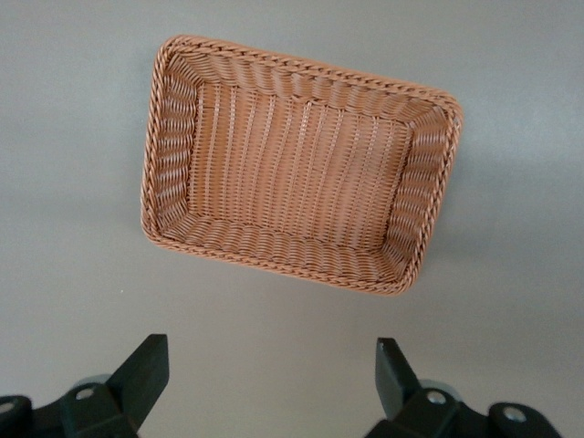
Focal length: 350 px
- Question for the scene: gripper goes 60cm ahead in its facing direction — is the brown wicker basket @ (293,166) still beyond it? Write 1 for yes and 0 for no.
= 0
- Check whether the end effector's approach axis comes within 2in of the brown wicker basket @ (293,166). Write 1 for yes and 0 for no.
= 0
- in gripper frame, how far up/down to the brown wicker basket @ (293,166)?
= 10.9cm up
